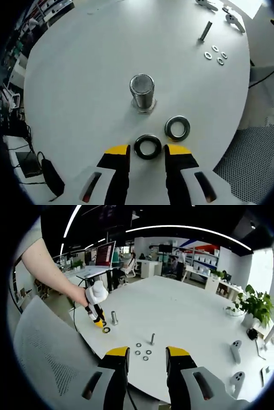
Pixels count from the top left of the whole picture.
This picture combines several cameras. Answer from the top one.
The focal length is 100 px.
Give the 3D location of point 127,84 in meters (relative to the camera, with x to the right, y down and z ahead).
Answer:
(-0.013, -0.026, 0.143)

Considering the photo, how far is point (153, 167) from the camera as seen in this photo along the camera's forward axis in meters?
0.113

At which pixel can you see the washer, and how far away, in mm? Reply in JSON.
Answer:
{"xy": [147, 146], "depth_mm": 121}

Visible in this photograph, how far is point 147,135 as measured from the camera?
120mm

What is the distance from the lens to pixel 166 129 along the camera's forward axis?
12.0cm

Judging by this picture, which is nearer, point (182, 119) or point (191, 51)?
point (182, 119)

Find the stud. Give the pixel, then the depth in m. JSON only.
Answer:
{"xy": [142, 93], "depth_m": 0.071}

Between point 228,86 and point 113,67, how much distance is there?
0.216 metres

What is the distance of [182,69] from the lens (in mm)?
141

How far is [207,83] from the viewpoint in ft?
0.429

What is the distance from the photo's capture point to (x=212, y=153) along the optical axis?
10.5 centimetres

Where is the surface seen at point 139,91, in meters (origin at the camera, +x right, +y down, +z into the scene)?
(0.001, -0.008, 0.071)

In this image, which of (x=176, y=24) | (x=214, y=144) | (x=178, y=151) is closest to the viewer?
(x=178, y=151)

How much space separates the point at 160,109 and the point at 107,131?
8.0 centimetres

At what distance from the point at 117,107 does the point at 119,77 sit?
47 mm

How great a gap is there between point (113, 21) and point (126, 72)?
0.608 ft

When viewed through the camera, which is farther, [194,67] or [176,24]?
[176,24]

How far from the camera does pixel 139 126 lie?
0.128m

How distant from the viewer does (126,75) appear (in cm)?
14.7
